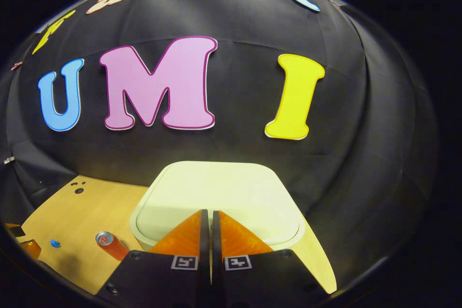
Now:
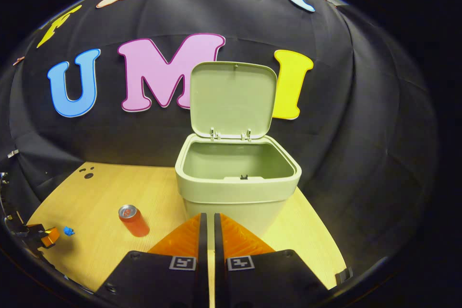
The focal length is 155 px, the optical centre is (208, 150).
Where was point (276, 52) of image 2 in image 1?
[280, 57]
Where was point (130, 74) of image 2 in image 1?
[111, 87]
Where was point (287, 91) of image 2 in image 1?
[294, 105]
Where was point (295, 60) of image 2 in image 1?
[303, 66]
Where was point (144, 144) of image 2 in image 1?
[132, 163]
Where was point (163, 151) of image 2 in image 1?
[151, 172]
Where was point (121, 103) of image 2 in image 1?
[104, 120]
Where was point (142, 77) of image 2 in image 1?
[123, 91]
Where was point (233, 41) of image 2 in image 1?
[228, 44]
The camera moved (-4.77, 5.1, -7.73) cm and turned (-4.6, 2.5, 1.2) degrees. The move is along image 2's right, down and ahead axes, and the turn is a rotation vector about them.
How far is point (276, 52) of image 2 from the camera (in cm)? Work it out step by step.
In image 1: (280, 57)
Lens distortion: too large to triangulate
Depth ~ 36.4 cm
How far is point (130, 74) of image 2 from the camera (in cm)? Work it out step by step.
In image 1: (111, 87)
Lens distortion: too large to triangulate
Depth ~ 39.7 cm
